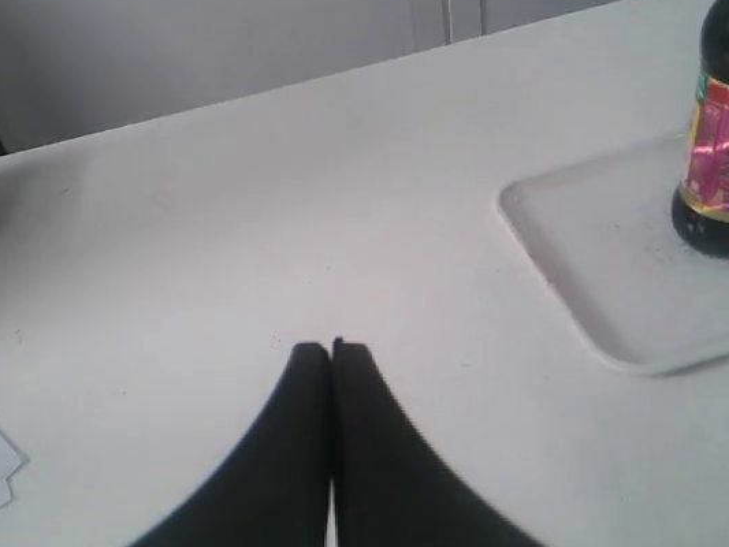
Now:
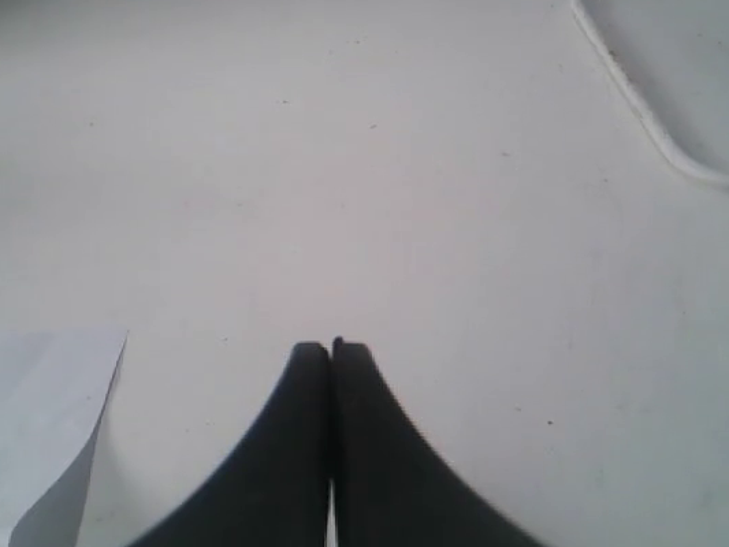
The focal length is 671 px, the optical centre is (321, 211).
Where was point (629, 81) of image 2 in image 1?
[548, 283]
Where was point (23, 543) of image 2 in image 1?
out of view
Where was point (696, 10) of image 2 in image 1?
[594, 196]
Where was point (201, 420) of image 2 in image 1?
out of view
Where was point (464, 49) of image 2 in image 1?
[415, 263]
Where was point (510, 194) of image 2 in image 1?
[472, 408]
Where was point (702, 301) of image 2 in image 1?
[631, 491]
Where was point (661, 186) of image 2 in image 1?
[587, 381]
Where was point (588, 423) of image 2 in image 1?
out of view
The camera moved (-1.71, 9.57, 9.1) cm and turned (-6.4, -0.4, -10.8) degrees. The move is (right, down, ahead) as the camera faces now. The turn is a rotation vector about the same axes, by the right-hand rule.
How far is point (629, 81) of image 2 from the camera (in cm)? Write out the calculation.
In image 1: (548, 283)
Lens distortion: small
Corrected for the turn = (548, 283) rotated by (6.4, 0.4, 10.8) degrees = (541, 250)
Disparity in y = 250 − 81 = 169 px
Pixels from centre = 250 − 211 = 39 px
Depth = (focal length × move down − pixels from centre × move ahead) / disparity = (671 × 9.57 − 39 × 9.1) / 169 = (6421.47 − 354.9) / 169 = 6066.57 / 169 = 35.9 cm
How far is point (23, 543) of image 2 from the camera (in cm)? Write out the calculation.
In image 1: out of view, so can't triangulate
Estimated depth ≈ 21.9 cm
